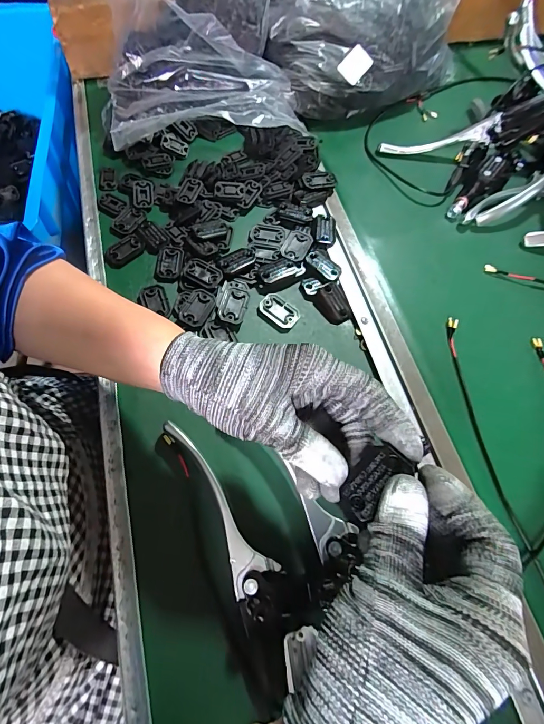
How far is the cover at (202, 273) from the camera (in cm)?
39.8
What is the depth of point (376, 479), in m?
0.208
